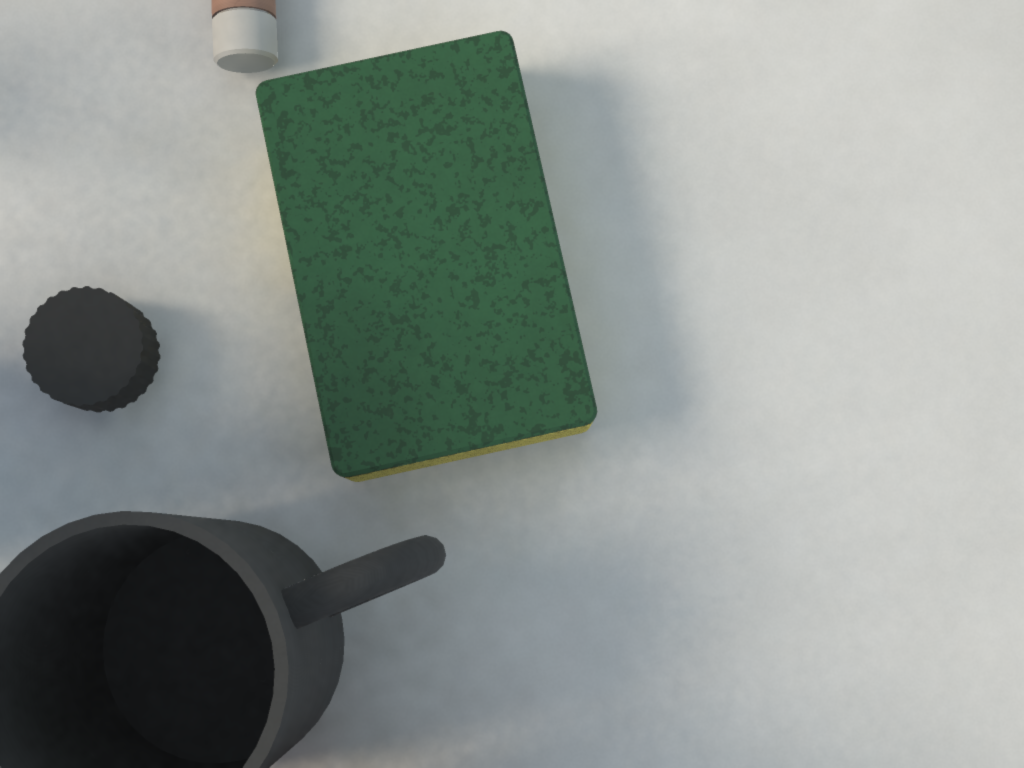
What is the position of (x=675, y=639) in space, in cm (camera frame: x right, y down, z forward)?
(4.7, 7.3, 40.4)

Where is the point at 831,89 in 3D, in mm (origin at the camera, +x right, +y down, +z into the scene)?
(96, -88, 423)

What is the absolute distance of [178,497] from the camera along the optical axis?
1.343ft

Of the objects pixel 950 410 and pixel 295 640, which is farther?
pixel 950 410

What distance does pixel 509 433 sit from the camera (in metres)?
0.378

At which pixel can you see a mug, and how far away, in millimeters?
(176, 640), 401 millimeters

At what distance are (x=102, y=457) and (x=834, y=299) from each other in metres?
0.219

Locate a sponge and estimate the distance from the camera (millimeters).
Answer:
(425,257), 384 millimeters

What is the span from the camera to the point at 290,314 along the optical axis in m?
0.415

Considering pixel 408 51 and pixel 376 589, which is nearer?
pixel 376 589

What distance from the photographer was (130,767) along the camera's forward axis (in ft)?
1.198

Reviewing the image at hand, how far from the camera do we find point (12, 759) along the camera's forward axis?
31.2 centimetres

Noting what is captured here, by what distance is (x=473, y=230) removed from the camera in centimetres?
38.5

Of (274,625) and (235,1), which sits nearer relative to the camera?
(274,625)

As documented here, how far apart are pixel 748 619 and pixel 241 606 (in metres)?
0.145

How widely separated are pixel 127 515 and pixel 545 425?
0.384 feet

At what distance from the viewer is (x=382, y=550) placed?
329mm

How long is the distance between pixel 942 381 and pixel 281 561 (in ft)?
0.649

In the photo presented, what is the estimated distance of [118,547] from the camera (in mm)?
362
